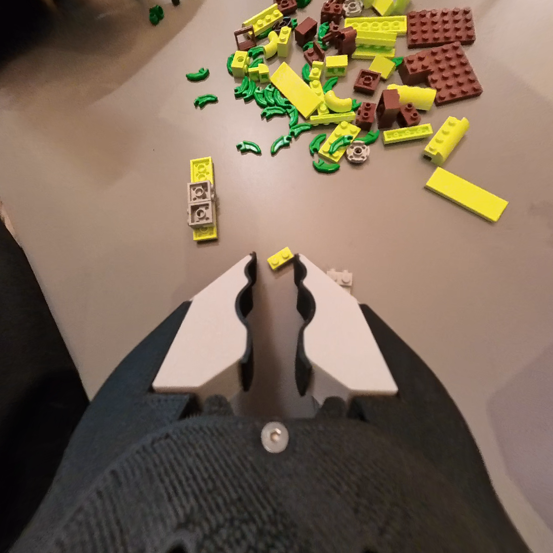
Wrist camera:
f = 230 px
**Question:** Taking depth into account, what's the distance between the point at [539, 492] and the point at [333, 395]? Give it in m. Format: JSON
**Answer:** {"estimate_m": 0.152}

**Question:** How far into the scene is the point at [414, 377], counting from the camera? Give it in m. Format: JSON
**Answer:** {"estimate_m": 0.066}

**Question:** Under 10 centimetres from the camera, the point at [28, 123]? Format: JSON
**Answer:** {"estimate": false}

